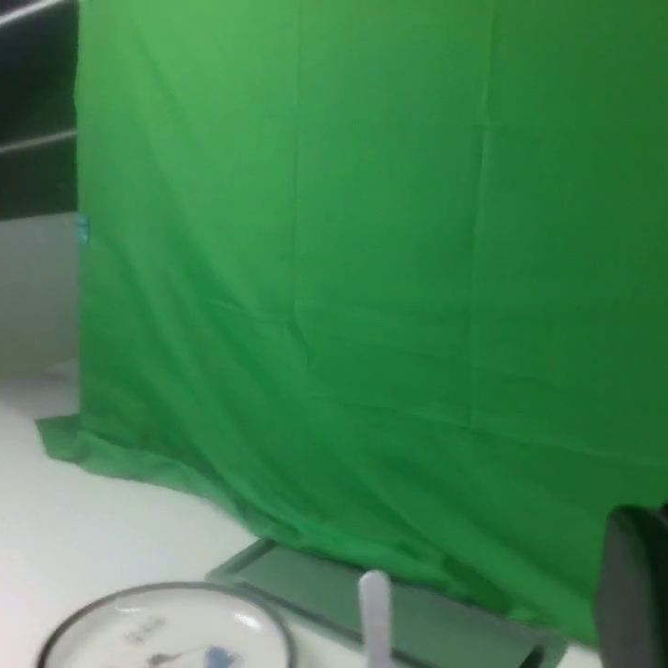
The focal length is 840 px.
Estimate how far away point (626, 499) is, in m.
0.655
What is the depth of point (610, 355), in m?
0.641
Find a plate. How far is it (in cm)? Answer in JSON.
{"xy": [178, 624], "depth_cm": 68.3}
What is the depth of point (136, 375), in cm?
94.4
